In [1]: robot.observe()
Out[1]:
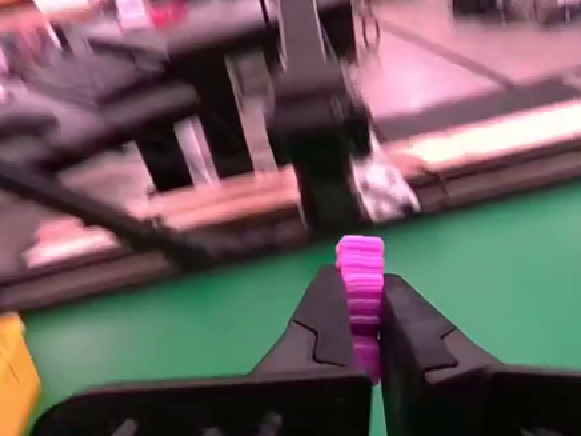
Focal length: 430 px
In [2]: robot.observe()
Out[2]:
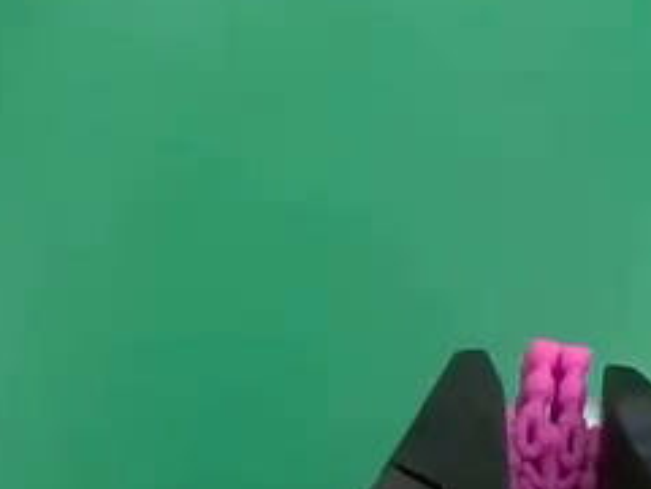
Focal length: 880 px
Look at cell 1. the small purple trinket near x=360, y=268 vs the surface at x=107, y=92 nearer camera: The small purple trinket near x=360, y=268
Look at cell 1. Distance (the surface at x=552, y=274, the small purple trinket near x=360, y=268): 30.6 cm
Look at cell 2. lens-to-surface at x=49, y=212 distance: 19.2 cm
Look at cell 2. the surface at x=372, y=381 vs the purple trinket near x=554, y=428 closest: The purple trinket near x=554, y=428
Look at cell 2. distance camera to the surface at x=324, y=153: 18.8 cm
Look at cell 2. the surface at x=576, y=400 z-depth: 9.6 cm
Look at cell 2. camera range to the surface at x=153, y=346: 17.2 cm
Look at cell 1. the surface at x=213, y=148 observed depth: 81.2 cm
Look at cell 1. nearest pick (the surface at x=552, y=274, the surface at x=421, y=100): The surface at x=552, y=274
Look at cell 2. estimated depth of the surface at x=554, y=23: 19.5 cm
